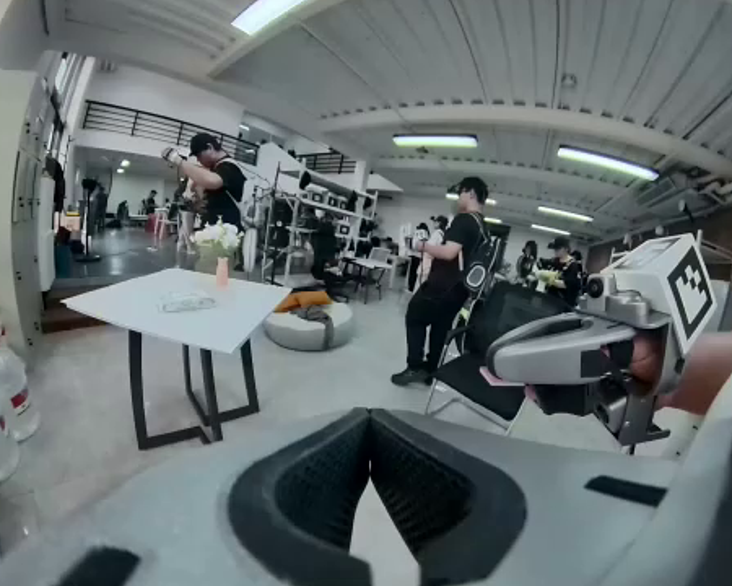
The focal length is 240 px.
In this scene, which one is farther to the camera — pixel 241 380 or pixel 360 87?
pixel 360 87

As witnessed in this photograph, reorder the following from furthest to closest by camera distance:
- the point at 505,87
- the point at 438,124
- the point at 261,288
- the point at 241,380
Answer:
the point at 438,124 → the point at 505,87 → the point at 241,380 → the point at 261,288

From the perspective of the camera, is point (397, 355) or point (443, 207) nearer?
point (397, 355)

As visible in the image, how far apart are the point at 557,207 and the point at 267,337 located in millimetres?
6270

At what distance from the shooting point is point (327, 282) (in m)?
3.850

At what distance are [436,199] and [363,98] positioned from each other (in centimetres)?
298.4

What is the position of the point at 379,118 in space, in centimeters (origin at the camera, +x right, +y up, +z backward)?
(20.0, 251.1, -307.4)

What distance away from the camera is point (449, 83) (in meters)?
2.113

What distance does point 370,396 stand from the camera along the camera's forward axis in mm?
1738

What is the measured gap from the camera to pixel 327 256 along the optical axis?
3869 mm

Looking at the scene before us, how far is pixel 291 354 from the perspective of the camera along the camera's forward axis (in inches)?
82.36

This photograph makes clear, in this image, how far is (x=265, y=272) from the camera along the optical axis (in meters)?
3.613

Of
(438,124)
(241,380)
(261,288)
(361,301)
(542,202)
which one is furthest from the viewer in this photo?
(542,202)

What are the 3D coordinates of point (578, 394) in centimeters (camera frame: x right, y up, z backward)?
(18.1, -8.7, -16.3)

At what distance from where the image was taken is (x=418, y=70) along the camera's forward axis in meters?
2.004

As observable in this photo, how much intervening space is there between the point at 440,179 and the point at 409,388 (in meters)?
4.730

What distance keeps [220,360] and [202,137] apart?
1725 millimetres

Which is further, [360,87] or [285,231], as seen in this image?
[285,231]

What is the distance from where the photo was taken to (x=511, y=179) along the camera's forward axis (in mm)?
4319

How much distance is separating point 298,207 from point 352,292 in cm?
181.1

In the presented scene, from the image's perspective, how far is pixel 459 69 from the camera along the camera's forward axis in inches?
71.73

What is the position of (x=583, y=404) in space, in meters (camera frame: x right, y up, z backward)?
(0.188, -0.097, -0.161)

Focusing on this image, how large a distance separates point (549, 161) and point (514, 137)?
98.5cm
